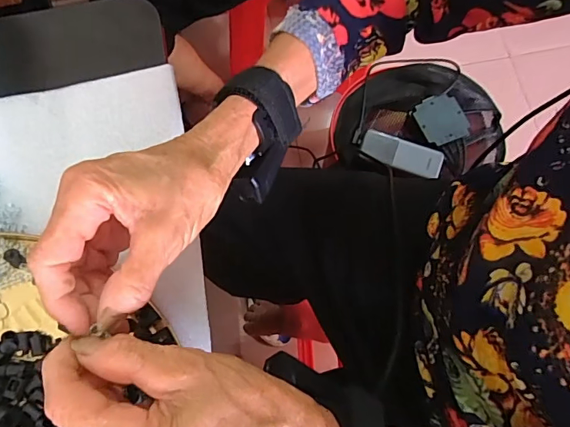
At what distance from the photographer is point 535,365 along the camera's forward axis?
279 millimetres

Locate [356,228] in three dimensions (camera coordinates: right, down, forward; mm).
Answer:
(77, 16, 494)

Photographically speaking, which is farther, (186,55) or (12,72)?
(186,55)

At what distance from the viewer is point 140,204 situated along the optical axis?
22.5 cm

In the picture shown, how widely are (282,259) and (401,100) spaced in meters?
0.42

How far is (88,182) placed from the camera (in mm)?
216

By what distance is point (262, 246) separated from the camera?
1.643 ft

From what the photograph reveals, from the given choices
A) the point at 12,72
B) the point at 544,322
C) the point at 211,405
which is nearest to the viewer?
the point at 211,405

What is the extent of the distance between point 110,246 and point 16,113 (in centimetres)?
14.9

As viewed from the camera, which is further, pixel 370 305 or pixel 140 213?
pixel 370 305

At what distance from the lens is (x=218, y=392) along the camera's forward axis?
208 mm

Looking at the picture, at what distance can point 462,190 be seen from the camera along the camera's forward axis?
1.587ft

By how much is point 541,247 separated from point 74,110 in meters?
0.34

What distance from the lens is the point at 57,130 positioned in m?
0.32

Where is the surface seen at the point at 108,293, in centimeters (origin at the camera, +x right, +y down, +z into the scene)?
(-8.8, 4.0, 21.7)

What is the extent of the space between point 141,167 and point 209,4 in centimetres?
53.0

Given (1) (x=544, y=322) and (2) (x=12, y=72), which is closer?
(1) (x=544, y=322)

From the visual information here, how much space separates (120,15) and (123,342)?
27.6cm

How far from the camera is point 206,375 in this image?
0.21 metres

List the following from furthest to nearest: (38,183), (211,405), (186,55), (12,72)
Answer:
1. (186,55)
2. (12,72)
3. (38,183)
4. (211,405)

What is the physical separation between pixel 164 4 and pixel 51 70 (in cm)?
34.8

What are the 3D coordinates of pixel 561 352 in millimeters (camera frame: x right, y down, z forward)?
(155, 78, 263)

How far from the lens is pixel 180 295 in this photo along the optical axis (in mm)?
313
